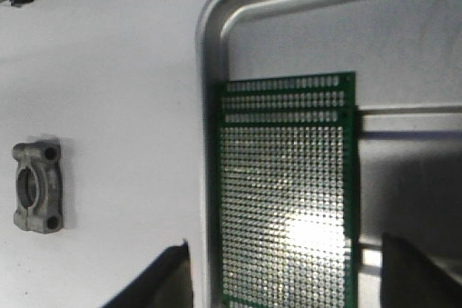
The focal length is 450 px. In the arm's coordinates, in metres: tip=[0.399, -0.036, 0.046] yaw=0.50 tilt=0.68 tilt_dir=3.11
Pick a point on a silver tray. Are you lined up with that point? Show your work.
Silver tray: at (452, 35)
Going straight down, the gripper lands at: (355, 244)
Gap right in the picture ≈ 0.032 m
Gap up in the picture ≈ 0.063 m
Picture right, in the arm's axes = (cos(yaw), sin(yaw)) = (cos(0.50), sin(0.50)) = (0.878, 0.479)
Picture up, in the arm's axes = (-sin(yaw), cos(yaw)) = (-0.479, 0.878)
Move = gap right × picture right + gap up × picture up = 0.032 × (0.878, 0.479) + 0.063 × (-0.479, 0.878) = (-0.002, 0.071) m
New position = tip + move = (0.399, -0.036) + (-0.002, 0.071) = (0.397, 0.035) m
Distance to move = √((-0.002)² + 0.071²) = 0.071 m
Lined up (within 0.02 m)? 0.071 ≥ 0.02, so no
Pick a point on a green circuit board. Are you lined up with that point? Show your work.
Green circuit board: at (286, 129)
Going straight down, the gripper lands at: (355, 244)
Gap right in the picture ≈ -0.025 m
Gap up in the picture ≈ 0.039 m
Picture right, in the arm's axes = (cos(yaw), sin(yaw)) = (cos(0.50), sin(0.50)) = (0.878, 0.479)
Picture up, in the arm's axes = (-sin(yaw), cos(yaw)) = (-0.479, 0.878)
Move = gap right × picture right + gap up × picture up = -0.025 × (0.878, 0.479) + 0.039 × (-0.479, 0.878) = (-0.041, 0.022) m
New position = tip + move = (0.399, -0.036) + (-0.041, 0.022) = (0.358, -0.014) m
Distance to move = √((-0.041)² + 0.022²) = 0.047 m
Lined up (within 0.02 m)? 0.047 ≥ 0.02, so no
